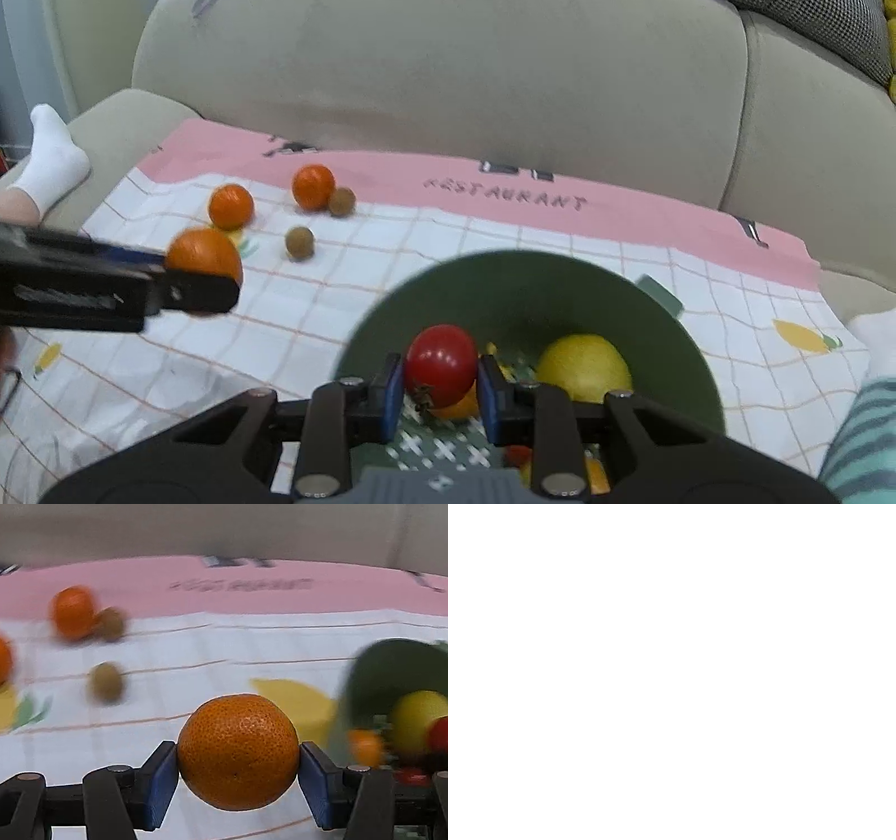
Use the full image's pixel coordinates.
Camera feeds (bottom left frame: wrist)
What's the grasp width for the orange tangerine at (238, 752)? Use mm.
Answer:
Roughly 43 mm
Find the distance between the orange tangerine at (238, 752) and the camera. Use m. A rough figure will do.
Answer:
Roughly 0.13 m
